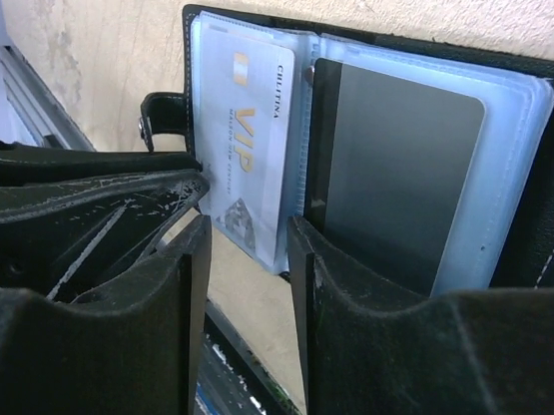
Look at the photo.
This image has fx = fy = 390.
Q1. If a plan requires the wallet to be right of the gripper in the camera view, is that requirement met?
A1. Yes

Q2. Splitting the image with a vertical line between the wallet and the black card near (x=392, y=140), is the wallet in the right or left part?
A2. Right

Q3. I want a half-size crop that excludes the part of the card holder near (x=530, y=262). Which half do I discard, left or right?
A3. Right

